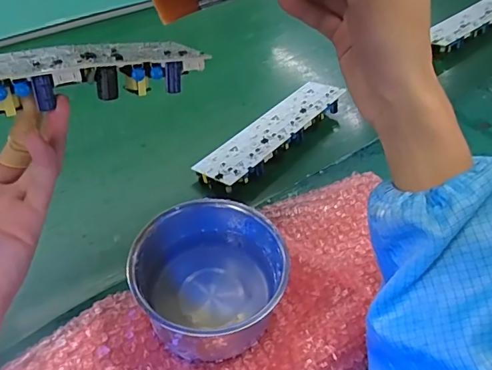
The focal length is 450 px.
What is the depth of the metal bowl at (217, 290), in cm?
37.7
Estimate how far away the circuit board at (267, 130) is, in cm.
56.7
